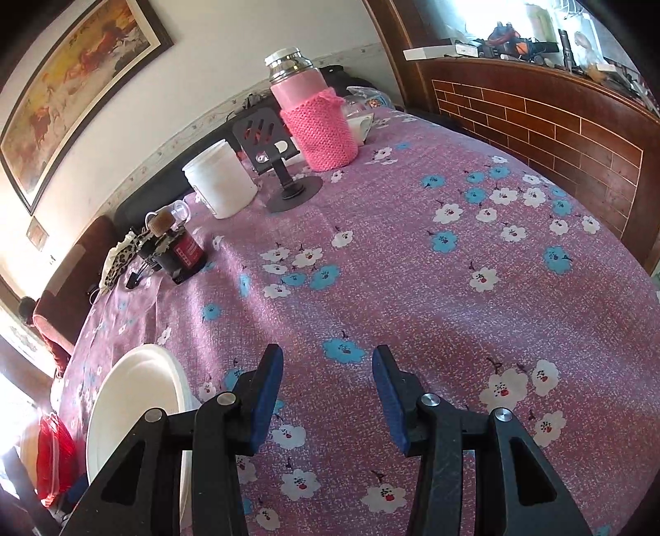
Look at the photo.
Q: What is the distance between the camera and the point at (331, 367)? Measure in m.
A: 0.150
Q: How much depth separates the point at (144, 358) from the point at (191, 88)? Measure in m.
A: 0.888
Q: Please estimate how far the point at (331, 367) lies from the point at (356, 161). Measure in m.
A: 0.280
Q: Which one is deeper in the image, the point at (268, 172) or the point at (320, 337)?
A: point at (268, 172)
